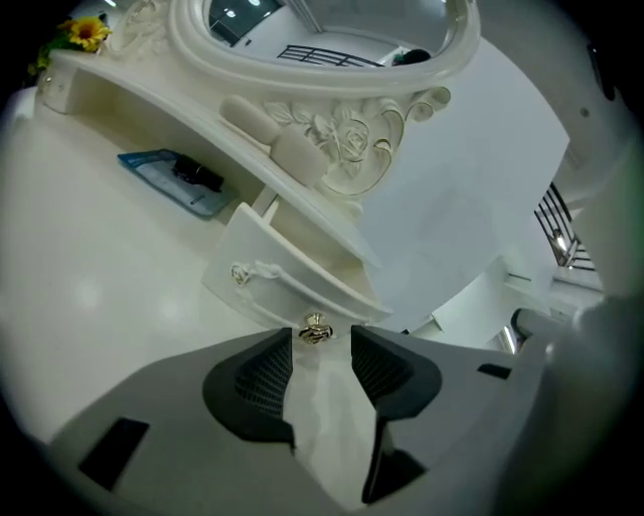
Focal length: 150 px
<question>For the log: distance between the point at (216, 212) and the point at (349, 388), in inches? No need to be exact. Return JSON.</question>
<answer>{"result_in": 10}</answer>
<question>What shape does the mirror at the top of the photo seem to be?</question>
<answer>It looks rounded, like an oval, though its top is cut off.</answer>
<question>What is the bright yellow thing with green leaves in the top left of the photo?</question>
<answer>A yellow flower</answer>
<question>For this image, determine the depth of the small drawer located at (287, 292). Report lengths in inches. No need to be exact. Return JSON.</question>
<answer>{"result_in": 4}</answer>
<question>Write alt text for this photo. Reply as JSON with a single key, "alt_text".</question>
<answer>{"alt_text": "Wrist-camera view of a gripper with black fingertips at the knob of an open drawer on a white dressing table with carved decoration."}</answer>
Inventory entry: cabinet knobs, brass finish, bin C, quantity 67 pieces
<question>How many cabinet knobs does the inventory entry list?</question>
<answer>67 pieces</answer>
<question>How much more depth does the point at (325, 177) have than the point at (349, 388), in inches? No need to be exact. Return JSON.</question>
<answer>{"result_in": 4}</answer>
